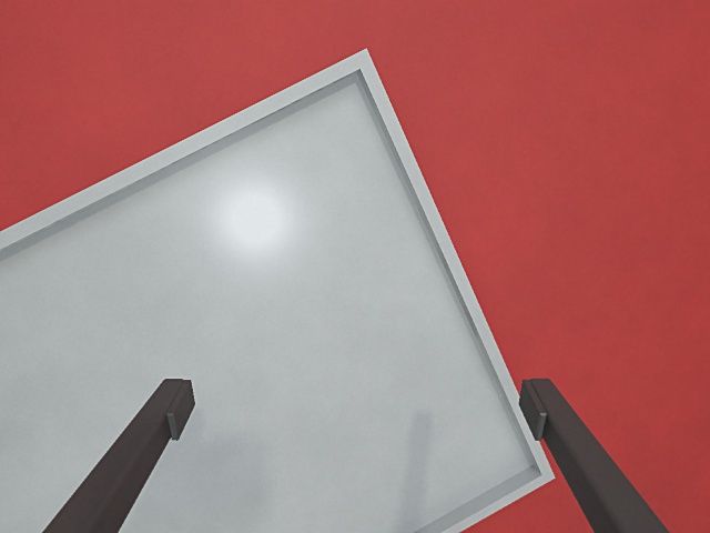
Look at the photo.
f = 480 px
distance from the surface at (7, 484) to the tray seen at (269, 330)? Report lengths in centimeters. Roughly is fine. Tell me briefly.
14 centimeters or so.

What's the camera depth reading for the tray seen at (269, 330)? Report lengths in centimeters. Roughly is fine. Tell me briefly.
Around 24 centimeters.

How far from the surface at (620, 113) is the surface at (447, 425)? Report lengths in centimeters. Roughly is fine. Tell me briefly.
Just about 19 centimeters.

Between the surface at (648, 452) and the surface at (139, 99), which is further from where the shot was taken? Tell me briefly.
It would be the surface at (648, 452).

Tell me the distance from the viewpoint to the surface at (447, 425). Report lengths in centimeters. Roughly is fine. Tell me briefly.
Approximately 27 centimeters.

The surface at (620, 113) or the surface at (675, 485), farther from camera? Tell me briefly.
Looks like the surface at (675, 485).

